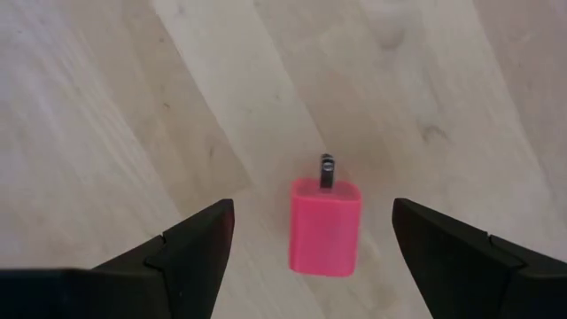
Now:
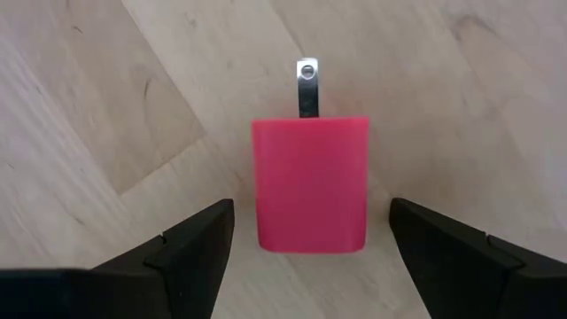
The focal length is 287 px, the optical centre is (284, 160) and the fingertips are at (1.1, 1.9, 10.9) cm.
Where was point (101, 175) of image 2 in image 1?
[173, 204]
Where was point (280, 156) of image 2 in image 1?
[310, 220]
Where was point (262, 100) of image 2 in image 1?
[294, 166]
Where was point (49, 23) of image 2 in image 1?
[147, 99]
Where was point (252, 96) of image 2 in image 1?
[287, 163]
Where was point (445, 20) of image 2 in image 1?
[418, 127]
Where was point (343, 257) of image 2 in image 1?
[340, 278]
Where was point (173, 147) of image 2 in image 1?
[226, 190]
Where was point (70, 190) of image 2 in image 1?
[149, 213]
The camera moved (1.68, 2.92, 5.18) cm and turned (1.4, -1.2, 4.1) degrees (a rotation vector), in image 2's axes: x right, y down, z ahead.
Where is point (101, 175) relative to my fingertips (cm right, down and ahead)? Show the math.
Same point in image 1: (173, 204)
Lens distortion: small
Without the rotation = (173, 204) rotated by (-1.4, 1.2, -4.1) degrees = (183, 218)
Disparity in x = 183 - 101 = 82 px
Pixels from centre = 183 - 284 = -101 px
Depth = (focal length * move right - pixels from centre * move ahead) / disparity = (287 * 1.68 - (-101) * 5.18) / 82 = (482.16 - (-523.18)) / 82 = 1005.34 / 82 = 12.3 cm
Right of the camera = (x - centre x) * depth / focal length = (101 - 284) * 12.3 / 287 = -7.8 cm
Down from the camera = (y - centre y) * depth / focal length = (175 - 160) * 12.3 / 287 = 0.6 cm
Offset = (right, down, depth) - fingertips = (-7.8, 0.6, 12.3) - (1.1, 1.9, 10.9) = (-8.9, -1.3, 1.4) cm
If I closed now, would that point be between the fingertips? no
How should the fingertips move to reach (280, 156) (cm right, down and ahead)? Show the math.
Same point in image 1: (310, 220)
Lens distortion: small
Without the rotation = (310, 220) rotated by (-1.4, 1.2, -4.1) degrees = (321, 225)
Disparity in y = 225 - 156 = 69 px
Pixels from centre = 225 - 160 = 65 px
Depth = (focal length * move down - pixels from centre * move ahead) / disparity = (287 * 2.92 - 65 * 5.18) / 69 = (838.04 - 336.7) / 69 = 501.34 / 69 = 7.3 cm
Right of the camera = (x - centre x) * depth / focal length = (280 - 284) * 7.3 / 287 = -0.1 cm
Down from the camera = (y - centre y) * depth / focal length = (156 - 160) * 7.3 / 287 = -0.1 cm
Offset = (right, down, depth) - fingertips = (-0.1, -0.1, 7.3) - (1.1, 1.9, 10.9) = (-1.2, -2.0, -3.6) cm
If I closed now, would that point be between the fingertips? no
